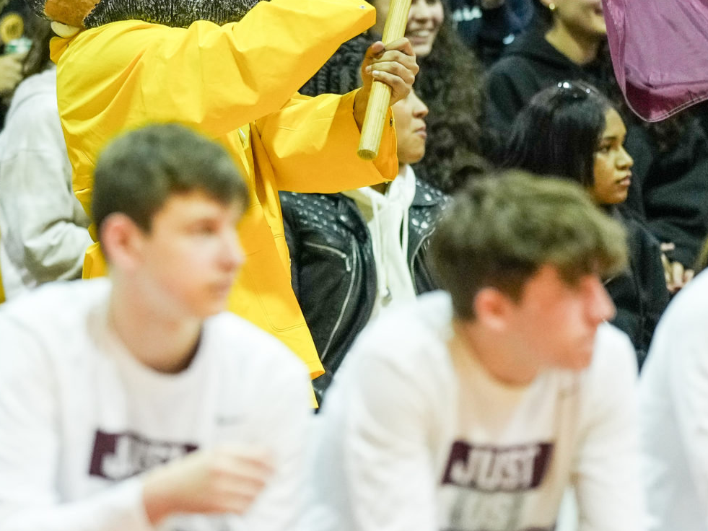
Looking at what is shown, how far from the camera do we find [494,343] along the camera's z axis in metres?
7.24

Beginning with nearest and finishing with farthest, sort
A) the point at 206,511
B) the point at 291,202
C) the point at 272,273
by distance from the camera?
1. the point at 206,511
2. the point at 272,273
3. the point at 291,202

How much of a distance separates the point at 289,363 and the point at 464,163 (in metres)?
4.47

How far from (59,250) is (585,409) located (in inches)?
115

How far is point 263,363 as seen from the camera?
7.20 m

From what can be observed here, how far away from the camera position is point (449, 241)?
23.8 feet

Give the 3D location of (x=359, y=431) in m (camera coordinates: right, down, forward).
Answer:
(0.01, 0.23, 7.19)

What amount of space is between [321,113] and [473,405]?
219 centimetres

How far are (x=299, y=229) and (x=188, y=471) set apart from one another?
4.19 metres

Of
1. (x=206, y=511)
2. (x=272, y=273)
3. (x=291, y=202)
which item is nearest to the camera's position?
(x=206, y=511)

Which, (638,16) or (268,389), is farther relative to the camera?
(638,16)

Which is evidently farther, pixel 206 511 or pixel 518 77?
pixel 518 77

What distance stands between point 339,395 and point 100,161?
53cm

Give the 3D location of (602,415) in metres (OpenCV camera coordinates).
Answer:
(0.35, 0.21, 7.35)

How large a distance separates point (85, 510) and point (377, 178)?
2581 millimetres

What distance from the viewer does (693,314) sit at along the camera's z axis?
300 inches

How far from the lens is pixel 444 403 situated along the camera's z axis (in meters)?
7.21

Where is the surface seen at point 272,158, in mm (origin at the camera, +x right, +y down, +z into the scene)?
(-152, -200, 9552)

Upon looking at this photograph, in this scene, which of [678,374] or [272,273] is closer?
[678,374]

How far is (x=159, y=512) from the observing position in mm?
6761

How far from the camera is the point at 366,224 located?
36.4 ft

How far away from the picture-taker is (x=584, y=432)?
290 inches

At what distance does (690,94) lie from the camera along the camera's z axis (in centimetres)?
968
